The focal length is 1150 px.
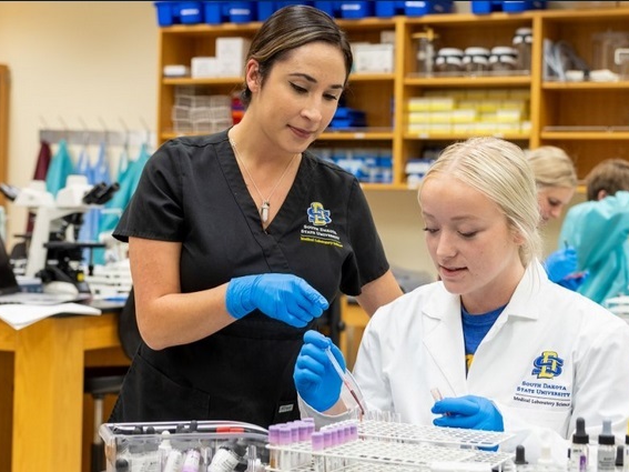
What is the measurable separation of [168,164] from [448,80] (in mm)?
3757

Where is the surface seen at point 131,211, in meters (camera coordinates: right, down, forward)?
(-0.34, -0.05, 2.15)

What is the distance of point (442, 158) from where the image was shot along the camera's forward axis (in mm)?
1980

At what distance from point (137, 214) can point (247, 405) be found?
44 cm

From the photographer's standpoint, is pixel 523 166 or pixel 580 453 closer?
pixel 580 453

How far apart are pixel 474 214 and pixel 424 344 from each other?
0.90 feet

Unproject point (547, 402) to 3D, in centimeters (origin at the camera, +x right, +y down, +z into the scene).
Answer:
(38, 28, 188)

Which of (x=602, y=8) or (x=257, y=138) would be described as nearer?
(x=257, y=138)

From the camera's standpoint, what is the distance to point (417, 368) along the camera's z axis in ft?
6.61

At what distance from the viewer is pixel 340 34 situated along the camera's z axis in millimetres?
2179

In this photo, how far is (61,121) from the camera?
729cm

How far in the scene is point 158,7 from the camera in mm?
6450

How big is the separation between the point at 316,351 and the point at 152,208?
1.70ft

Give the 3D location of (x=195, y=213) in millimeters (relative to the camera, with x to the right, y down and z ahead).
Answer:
(-222, -42, 2163)

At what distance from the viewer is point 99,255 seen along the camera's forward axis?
601 centimetres

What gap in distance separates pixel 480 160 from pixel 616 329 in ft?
1.20

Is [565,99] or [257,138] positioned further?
[565,99]

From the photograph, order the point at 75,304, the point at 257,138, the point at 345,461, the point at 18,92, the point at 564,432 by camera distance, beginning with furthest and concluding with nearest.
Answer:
1. the point at 18,92
2. the point at 75,304
3. the point at 257,138
4. the point at 564,432
5. the point at 345,461

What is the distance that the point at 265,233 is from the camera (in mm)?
2219

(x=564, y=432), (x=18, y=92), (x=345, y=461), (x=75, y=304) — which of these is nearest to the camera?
(x=345, y=461)

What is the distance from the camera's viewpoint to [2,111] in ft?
24.3

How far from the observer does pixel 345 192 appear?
235 cm

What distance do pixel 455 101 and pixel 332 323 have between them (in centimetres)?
185
